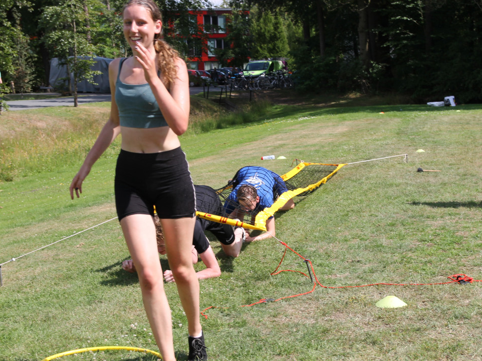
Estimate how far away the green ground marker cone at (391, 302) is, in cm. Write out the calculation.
Endpoints: (375, 304), (407, 304)
Physical size: about 25.4 cm
Apparent size = 407 - 375 = 32 px
Focal length: about 550 px
Depth = focal length * physical size / apparent size = 550 * 25.4 / 32 = 436.6 cm
